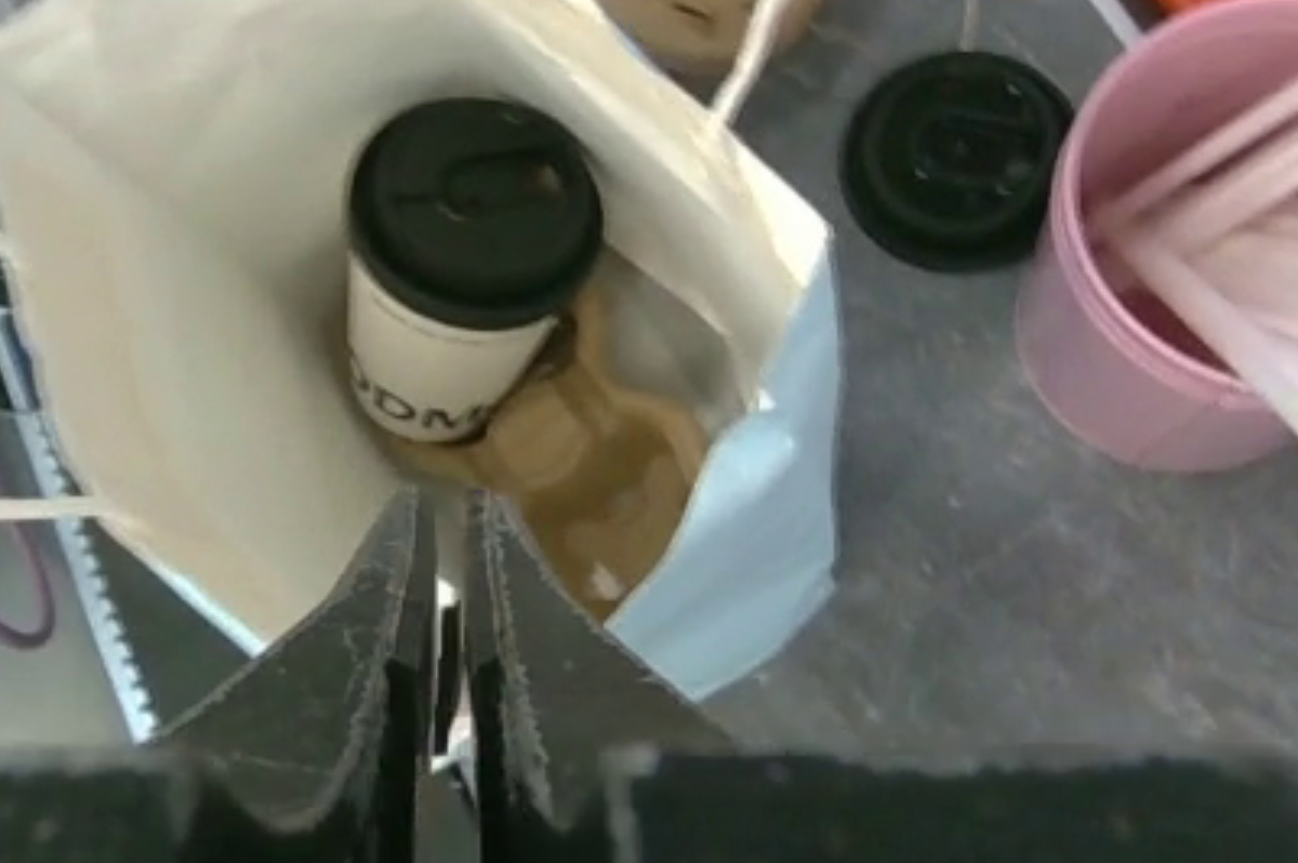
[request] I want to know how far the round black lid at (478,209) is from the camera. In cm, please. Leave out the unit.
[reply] 41.6
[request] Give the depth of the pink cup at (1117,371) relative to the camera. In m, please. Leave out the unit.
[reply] 0.357
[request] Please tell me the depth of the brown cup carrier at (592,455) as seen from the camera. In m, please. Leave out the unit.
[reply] 0.473
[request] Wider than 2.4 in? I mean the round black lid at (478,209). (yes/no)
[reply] yes
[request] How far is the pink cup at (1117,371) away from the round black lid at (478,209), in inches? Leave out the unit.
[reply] 7.7
